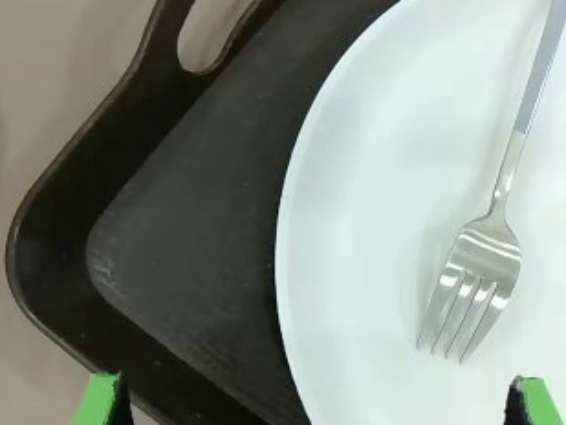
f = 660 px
Query: What's the camera's distance to point (x=325, y=112) in mm? A rough figure will do.
Result: Approximately 234 mm.
Query: Any idea how far point (x=358, y=381) is from the fork @ (x=510, y=171) in mm? A rough figure will do.
Result: Looks like 99 mm.
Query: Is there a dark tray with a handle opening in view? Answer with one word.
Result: Yes
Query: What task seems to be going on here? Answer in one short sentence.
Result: The gripper seems to be picking up a fork from a white plate or placing it there.
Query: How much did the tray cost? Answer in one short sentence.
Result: I can't tell the tray's price from the photo.
Query: How far does the fork @ (x=510, y=171) lie from the point of view of this shot in mm? A rough figure will do.
Result: Somewhere near 246 mm.
